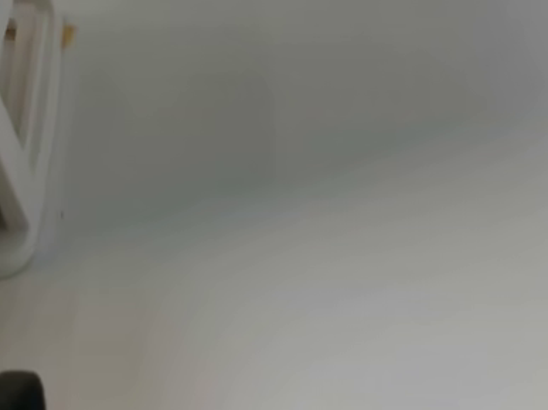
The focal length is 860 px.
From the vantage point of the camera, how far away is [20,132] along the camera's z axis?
48.4cm

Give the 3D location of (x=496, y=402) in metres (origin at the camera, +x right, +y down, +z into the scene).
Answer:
(0.103, 0.092, 0.402)

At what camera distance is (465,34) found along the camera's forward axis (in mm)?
564

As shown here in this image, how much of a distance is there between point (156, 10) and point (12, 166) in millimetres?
191

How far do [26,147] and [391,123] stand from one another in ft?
0.688

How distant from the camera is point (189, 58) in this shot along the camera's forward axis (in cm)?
55.3

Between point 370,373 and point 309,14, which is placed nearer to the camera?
point 370,373

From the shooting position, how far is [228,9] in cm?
58.4

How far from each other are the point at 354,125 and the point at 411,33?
9.4 centimetres

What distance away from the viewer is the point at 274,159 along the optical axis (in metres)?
0.499

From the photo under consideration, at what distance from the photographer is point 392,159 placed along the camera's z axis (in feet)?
1.631

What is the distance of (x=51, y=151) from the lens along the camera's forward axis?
1.662 feet

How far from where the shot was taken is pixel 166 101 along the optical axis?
530 mm

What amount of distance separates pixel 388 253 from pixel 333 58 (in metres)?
0.155

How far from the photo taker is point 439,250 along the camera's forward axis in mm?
456

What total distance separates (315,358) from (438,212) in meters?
0.112

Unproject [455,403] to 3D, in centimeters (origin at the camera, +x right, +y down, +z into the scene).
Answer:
(8.4, 9.2, 40.2)

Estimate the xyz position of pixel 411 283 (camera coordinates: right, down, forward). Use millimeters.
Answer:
(71, 41, 443)

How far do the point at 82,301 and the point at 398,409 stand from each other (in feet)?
0.542

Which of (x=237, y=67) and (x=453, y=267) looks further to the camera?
(x=237, y=67)

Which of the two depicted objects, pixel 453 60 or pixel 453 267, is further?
pixel 453 60
